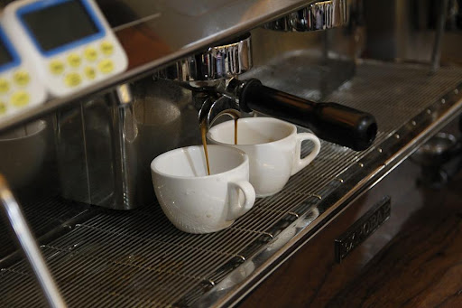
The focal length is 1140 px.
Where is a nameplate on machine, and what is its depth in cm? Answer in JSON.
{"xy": [363, 228], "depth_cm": 94.9}
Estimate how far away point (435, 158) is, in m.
1.12
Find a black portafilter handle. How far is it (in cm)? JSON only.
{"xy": [311, 115], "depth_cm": 82.1}
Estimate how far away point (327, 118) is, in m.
0.81
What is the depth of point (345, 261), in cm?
93.1
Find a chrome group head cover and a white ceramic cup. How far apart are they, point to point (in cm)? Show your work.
Chrome group head cover: pixel (212, 64), depth: about 82.2 cm
White ceramic cup: pixel (267, 150), depth: about 89.6 cm
Gap across the image: about 7.5 cm
Depth gap = 89.6 - 82.2 = 7.4 cm
Distance = sqrt(gap across the image^2 + depth gap^2) = sqrt(7.5^2 + 7.4^2) = 10.5 cm
